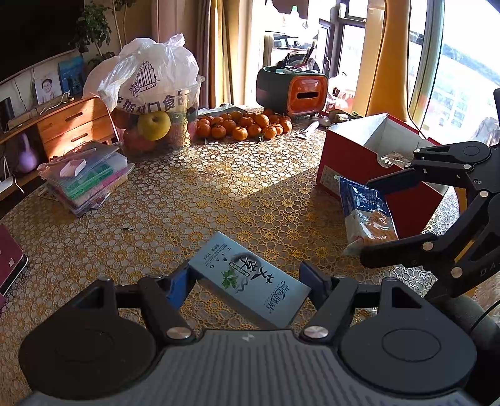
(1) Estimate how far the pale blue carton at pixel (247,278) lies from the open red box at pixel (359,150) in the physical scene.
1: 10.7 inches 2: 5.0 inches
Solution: 1
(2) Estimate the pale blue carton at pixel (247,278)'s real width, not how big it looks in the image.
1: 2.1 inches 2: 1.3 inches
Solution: 2
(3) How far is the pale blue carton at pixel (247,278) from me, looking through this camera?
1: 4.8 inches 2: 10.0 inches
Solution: 1
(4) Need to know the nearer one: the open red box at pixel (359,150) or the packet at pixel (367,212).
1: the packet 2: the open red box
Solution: 1
